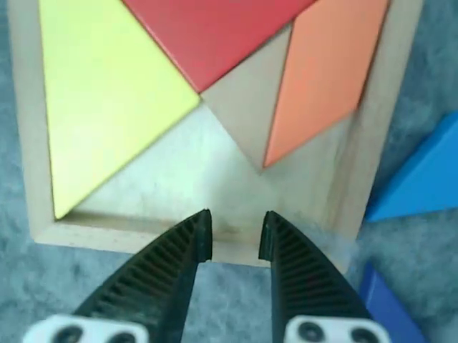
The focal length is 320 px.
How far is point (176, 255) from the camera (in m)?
0.10
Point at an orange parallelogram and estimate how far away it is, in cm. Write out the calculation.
Pixel: (322, 78)
Endpoints: (283, 69), (360, 93)
Span in the image = √((360 - 283)² + (93 - 69)²) = 81 px
Actual span ≈ 2.8 cm
Distance from the camera = focal length · actual span / span in the image = 320 · 2.8 / 81 = 11.1 cm
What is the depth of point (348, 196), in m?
0.12
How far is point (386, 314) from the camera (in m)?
0.14
